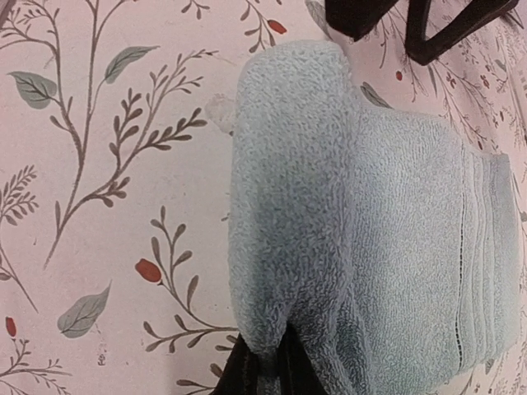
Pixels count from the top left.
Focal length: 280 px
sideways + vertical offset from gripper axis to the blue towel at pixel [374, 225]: I'd say 0.049m right and 0.022m up.
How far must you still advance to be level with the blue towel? Still 0.043m.
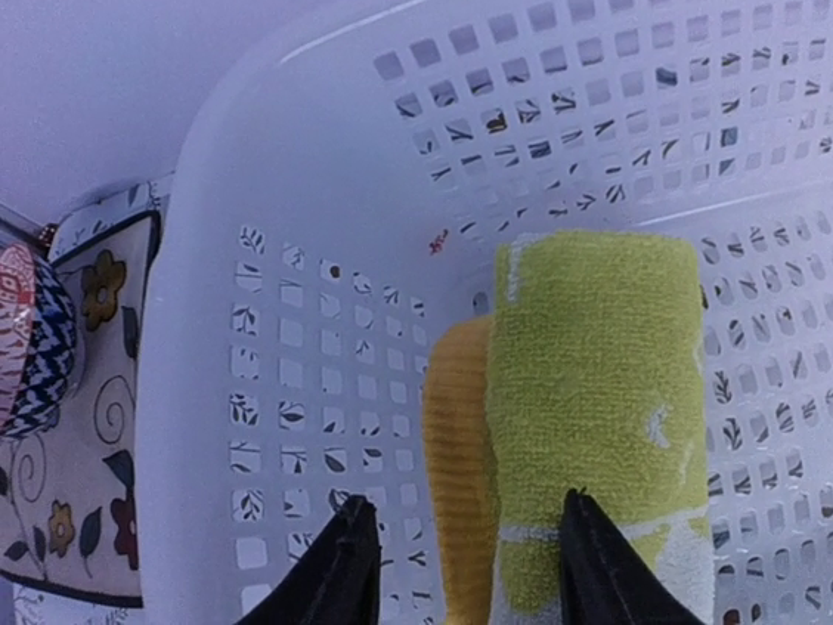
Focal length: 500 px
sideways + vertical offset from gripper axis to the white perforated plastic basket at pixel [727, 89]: I'd say 0.082m right and 0.077m up.
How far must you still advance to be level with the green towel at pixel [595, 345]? Still 0.020m.
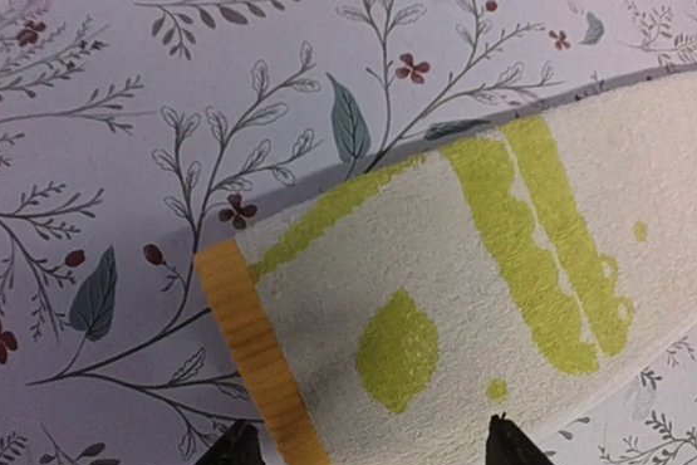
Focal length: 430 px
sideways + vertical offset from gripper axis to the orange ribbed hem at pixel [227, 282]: I'd say 0.043m left and 0.020m up.
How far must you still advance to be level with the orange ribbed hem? Still 0.039m.
